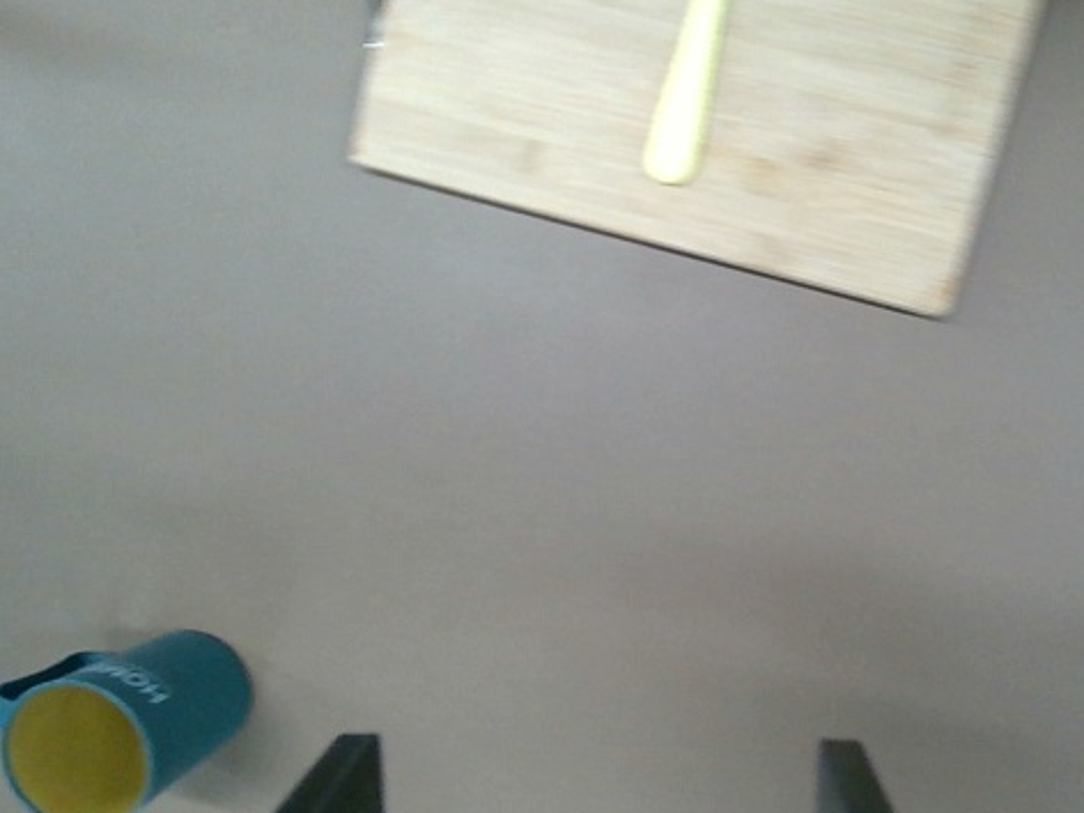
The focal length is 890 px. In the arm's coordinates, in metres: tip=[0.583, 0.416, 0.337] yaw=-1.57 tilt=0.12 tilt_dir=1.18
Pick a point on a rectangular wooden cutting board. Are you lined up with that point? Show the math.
Rectangular wooden cutting board: at (883, 24)
Where the gripper would land: (710, 510)
Gap right in the picture ≈ 0.093 m
Gap up in the picture ≈ 0.256 m
Picture right, in the arm's axes = (cos(yaw), sin(yaw)) = (cos(-1.57), sin(-1.57)) = (0.001, -1.000)
Picture up, in the arm's axes = (-sin(yaw), cos(yaw)) = (1.000, 0.001)
Move = gap right * picture right + gap up * picture up = 0.093 * (0.001, -1.000) + 0.256 * (1.000, 0.001) = (0.256, -0.093) m
Goal = tip + move = (0.583, 0.416) + (0.256, -0.093) = (0.839, 0.323) m
Length of the move = sqrt(0.256^2 + (-0.093)^2) = 0.272 m
Lined up (within 0.02 m)? 0.272 >= 0.02, so no
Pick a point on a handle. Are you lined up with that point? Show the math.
Handle: at (678, 122)
Where the gripper would land: (710, 510)
Gap right in the picture ≈ -0.013 m
Gap up in the picture ≈ 0.208 m
Picture right, in the arm's axes = (cos(yaw), sin(yaw)) = (cos(-1.57), sin(-1.57)) = (0.001, -1.000)
Picture up, in the arm's axes = (-sin(yaw), cos(yaw)) = (1.000, 0.001)
Move = gap right * picture right + gap up * picture up = -0.013 * (0.001, -1.000) + 0.208 * (1.000, 0.001) = (0.208, 0.013) m
Goal = tip + move = (0.583, 0.416) + (0.208, 0.013) = (0.791, 0.429) m
Length of the move = sqrt(0.208^2 + 0.013^2) = 0.208 m
Lined up (within 0.02 m)? 0.208 >= 0.02, so no
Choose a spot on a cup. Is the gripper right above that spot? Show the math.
Cup: at (102, 729)
Where the gripper would land: (710, 510)
Gap right in the picture ≈ -0.325 m
Gap up in the picture ≈ -0.111 m
Picture right, in the arm's axes = (cos(yaw), sin(yaw)) = (cos(-1.57), sin(-1.57)) = (0.001, -1.000)
Picture up, in the arm's axes = (-sin(yaw), cos(yaw)) = (1.000, 0.001)
Move = gap right * picture right + gap up * picture up = -0.325 * (0.001, -1.000) + (-0.111) * (1.000, 0.001) = (-0.111, 0.325) m
Goal = tip + move = (0.583, 0.416) + (-0.111, 0.325) = (0.472, 0.741) m
Length of the move = sqrt((-0.111)^2 + 0.325^2) = 0.343 m
Lined up (within 0.02 m)? 0.343 >= 0.02, so no
